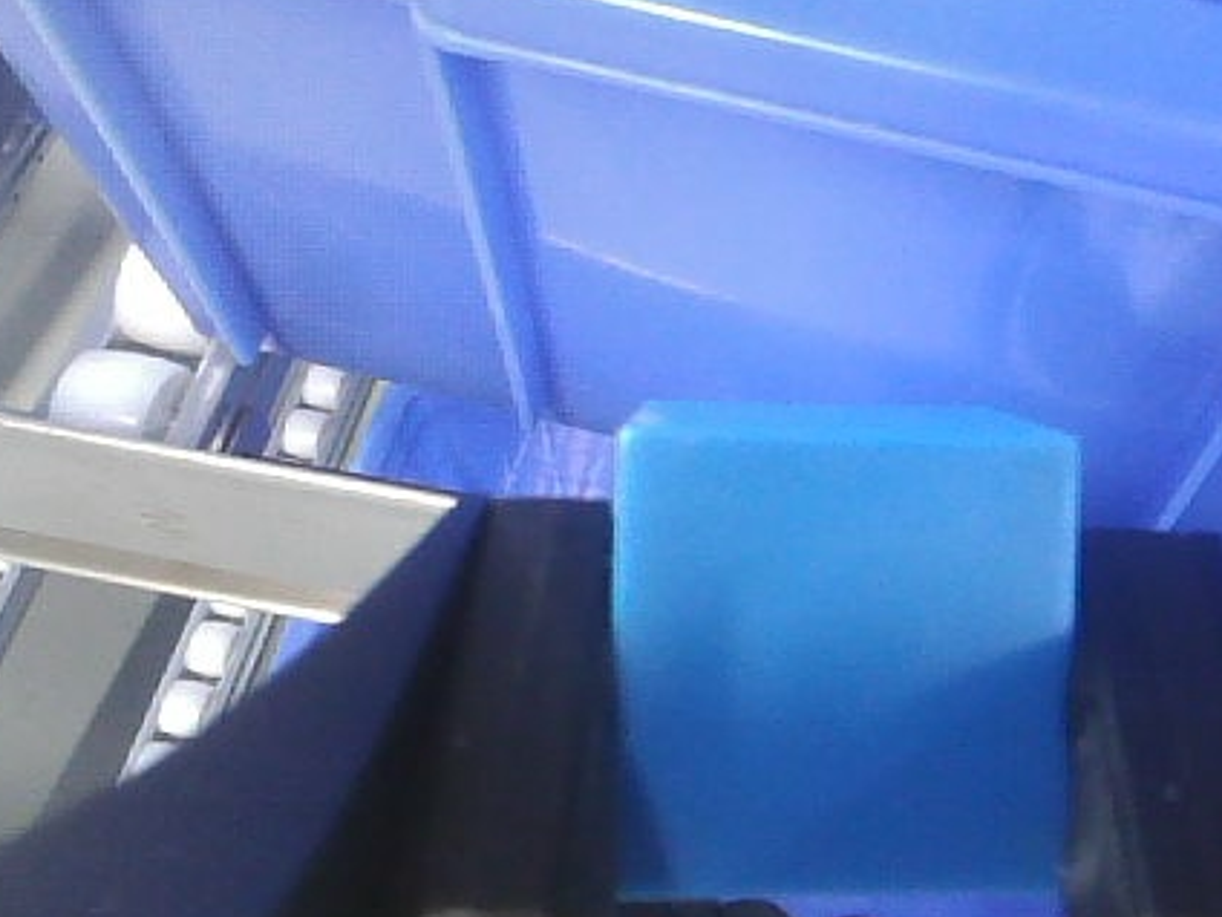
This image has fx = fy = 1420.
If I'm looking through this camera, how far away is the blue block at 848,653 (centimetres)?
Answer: 10.1 centimetres
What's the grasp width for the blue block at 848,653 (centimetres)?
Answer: 3.2 centimetres
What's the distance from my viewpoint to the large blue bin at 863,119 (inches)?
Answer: 7.2 inches
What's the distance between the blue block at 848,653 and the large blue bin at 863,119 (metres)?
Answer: 0.094 metres
